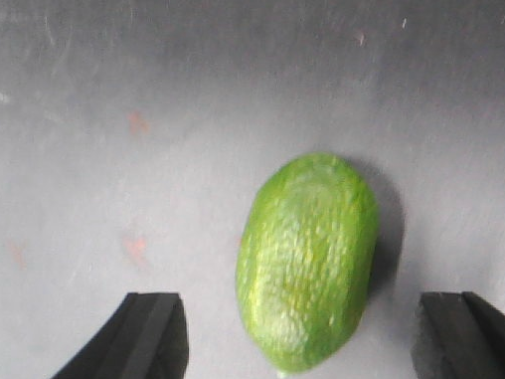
Input: What advance is still needed to bring the fingertips level with the green fruit?
(A) 10 cm (B) 5 cm
Output: B
